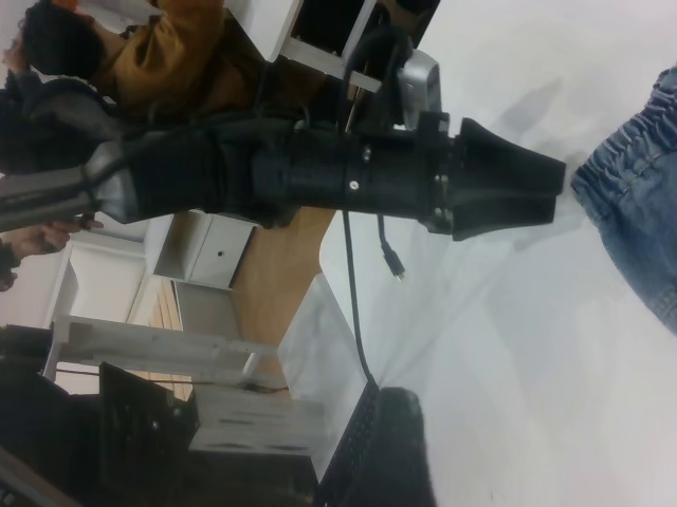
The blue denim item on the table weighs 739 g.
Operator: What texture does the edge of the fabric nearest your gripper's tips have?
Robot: Gathered and ruffled
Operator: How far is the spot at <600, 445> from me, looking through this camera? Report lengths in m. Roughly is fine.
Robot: 0.43 m
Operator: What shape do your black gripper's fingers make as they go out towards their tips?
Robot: A tapering wedge
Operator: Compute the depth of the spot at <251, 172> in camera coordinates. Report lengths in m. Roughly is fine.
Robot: 0.41 m
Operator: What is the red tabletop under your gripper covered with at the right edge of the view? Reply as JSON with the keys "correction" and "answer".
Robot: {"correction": "the tabletop is white, not red", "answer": "blue denim fabric"}
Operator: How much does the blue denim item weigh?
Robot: 739 g
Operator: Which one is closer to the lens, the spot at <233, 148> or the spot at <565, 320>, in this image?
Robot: the spot at <233, 148>
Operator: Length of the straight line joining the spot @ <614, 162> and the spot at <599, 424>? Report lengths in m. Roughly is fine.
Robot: 0.17 m
